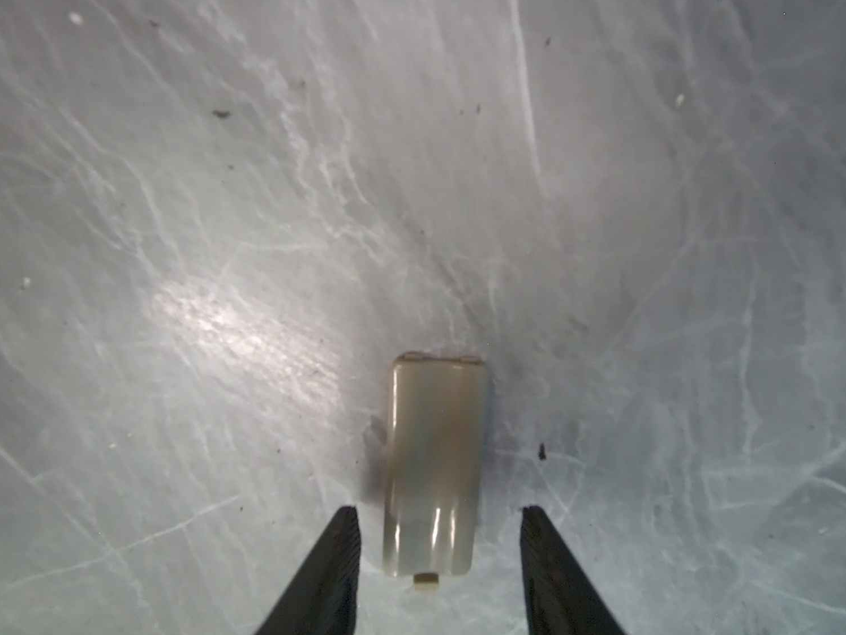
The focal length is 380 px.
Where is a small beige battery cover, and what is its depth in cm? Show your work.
Position in the image: (439, 388)
Endpoints: (426, 574), (441, 359)
Size in the image = √((441 - 426)² + (574 - 359)²) = 216 px
True size ≈ 5.7 cm
Depth = focal length · true size / size in the image = 380 · 5.7 / 216 = 10.0 cm
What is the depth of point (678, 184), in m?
0.082
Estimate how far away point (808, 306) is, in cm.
9.2
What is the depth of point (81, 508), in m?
0.103
